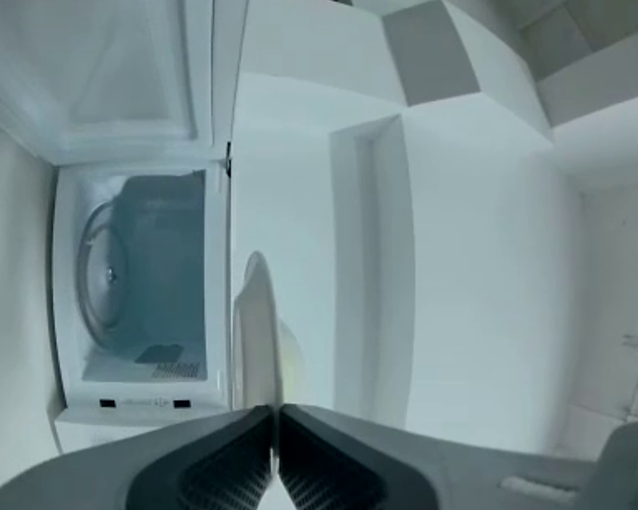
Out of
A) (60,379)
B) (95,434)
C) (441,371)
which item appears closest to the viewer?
(95,434)

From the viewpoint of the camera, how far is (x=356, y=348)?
0.751 meters

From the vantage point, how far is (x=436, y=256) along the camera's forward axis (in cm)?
69.2

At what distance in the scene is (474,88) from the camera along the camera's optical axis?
0.588 metres

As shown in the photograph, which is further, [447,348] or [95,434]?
[447,348]

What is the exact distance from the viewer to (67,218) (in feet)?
0.758

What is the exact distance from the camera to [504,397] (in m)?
0.832

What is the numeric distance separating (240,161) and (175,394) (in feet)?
1.988

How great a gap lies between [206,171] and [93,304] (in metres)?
0.249

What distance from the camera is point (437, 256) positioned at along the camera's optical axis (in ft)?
2.280

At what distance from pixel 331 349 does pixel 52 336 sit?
667mm

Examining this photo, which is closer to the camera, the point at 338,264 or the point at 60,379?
the point at 60,379

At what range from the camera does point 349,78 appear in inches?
23.95

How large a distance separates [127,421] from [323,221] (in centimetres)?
66.1

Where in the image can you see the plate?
(251,339)

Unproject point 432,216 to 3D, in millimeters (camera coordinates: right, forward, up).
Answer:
(323, 700, 111)

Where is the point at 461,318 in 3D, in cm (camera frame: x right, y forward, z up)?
(44.2, 72.3, -18.4)

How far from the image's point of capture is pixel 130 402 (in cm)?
23.1
